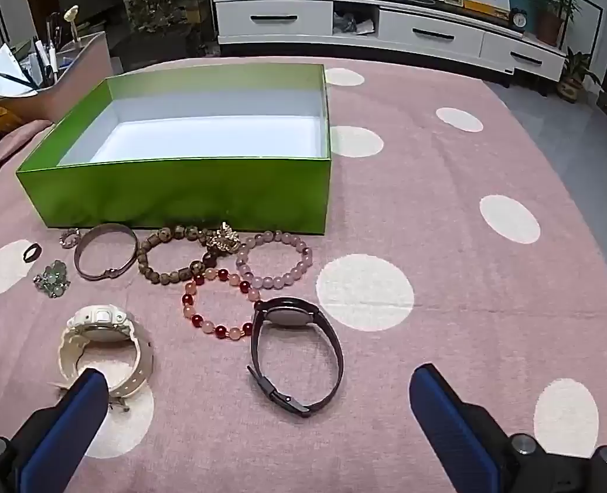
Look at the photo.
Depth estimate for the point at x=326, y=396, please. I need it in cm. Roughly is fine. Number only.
21

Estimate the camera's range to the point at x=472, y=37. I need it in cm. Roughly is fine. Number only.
156

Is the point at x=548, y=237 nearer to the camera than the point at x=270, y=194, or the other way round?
point at x=270, y=194

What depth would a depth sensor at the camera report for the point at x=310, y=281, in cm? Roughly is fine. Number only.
26

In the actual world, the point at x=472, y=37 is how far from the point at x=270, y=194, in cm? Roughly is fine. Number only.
195

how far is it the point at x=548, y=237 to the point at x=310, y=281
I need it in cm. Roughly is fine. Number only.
25

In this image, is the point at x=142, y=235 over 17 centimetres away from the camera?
Yes

